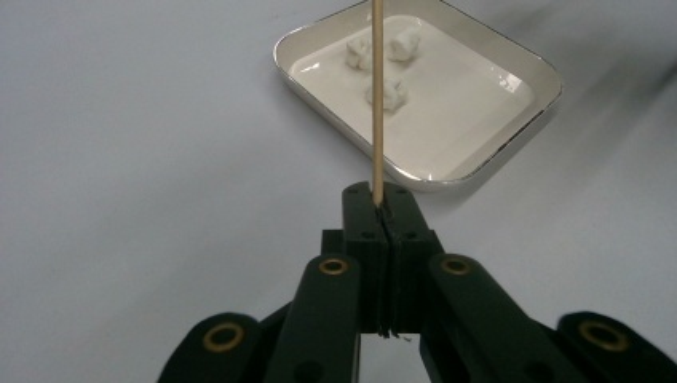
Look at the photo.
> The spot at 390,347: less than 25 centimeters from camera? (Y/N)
Y
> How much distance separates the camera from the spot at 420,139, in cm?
~20.9 centimeters
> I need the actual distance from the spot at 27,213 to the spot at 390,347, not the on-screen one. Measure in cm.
~18.2 centimeters
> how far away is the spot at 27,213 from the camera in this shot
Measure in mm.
~166 millimeters
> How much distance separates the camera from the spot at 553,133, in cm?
~22.3 centimeters
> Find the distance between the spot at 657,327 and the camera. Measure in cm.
~15.8 centimeters
